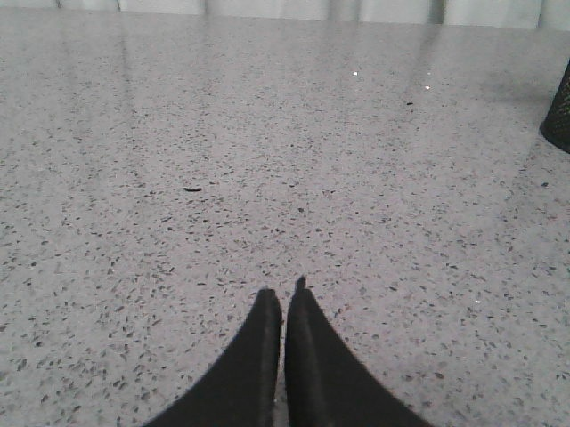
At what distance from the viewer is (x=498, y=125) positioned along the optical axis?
0.327 meters

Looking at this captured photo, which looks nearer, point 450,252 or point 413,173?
point 450,252

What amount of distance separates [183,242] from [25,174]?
0.108 m

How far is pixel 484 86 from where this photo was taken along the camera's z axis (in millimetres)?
397

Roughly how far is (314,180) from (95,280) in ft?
0.415

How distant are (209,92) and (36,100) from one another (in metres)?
0.124

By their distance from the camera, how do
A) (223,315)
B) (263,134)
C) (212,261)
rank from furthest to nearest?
(263,134)
(212,261)
(223,315)

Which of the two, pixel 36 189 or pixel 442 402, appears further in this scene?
pixel 36 189

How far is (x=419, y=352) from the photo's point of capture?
0.161m

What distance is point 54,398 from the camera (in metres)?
0.140

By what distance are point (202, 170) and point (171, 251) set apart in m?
0.070

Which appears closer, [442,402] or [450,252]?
[442,402]

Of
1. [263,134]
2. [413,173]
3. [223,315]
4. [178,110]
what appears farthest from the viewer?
[178,110]

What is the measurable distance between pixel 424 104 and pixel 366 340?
9.58 inches

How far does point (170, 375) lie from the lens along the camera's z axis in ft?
0.487

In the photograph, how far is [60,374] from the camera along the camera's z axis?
5.77 inches

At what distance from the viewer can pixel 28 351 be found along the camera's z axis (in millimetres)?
153

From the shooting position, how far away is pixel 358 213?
0.749ft

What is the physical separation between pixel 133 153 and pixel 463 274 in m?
0.195

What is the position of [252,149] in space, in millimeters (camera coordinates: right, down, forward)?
(-21, -30, 279)

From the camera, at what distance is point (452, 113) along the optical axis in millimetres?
343

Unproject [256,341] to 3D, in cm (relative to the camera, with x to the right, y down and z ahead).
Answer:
(-0.6, 2.8, 8.5)

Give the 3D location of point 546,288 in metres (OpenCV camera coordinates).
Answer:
(0.112, 0.040, 0.191)
